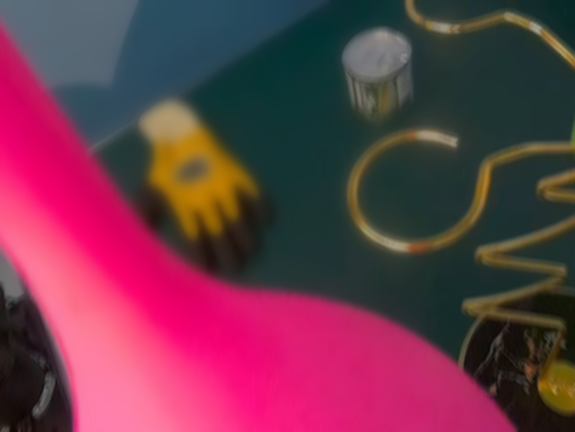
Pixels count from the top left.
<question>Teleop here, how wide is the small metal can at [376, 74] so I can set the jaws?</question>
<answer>7.1 centimeters</answer>
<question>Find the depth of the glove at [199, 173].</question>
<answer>61.7 centimeters</answer>
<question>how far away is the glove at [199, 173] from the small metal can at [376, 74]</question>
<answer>21.6 centimeters</answer>
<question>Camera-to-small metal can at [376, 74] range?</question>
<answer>60.4 centimeters</answer>
